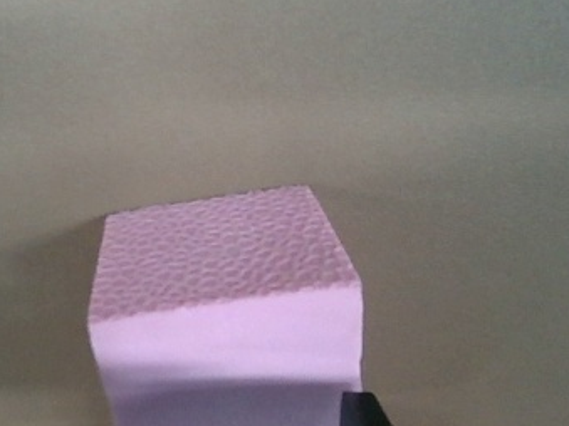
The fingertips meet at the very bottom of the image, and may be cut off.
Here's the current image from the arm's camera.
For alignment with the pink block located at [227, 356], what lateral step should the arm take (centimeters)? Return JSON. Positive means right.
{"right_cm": 1.9}
